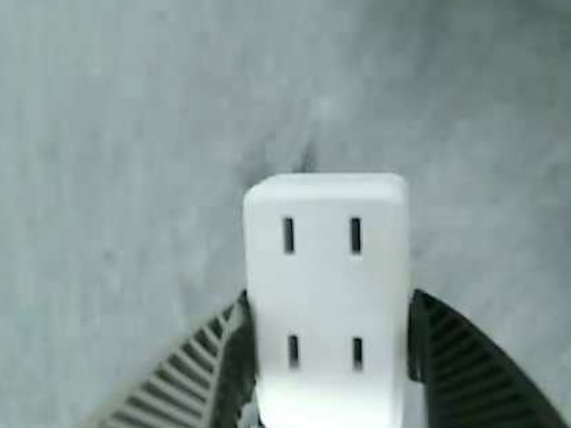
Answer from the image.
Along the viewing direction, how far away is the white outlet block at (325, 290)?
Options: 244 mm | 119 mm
119 mm
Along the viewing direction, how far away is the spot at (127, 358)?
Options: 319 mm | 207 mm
319 mm
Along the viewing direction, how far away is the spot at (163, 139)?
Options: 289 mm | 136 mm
289 mm
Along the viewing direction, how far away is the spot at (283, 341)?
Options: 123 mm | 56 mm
123 mm
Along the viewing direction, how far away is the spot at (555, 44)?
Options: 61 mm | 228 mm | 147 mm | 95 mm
228 mm
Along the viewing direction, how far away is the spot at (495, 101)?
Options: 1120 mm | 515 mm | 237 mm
237 mm
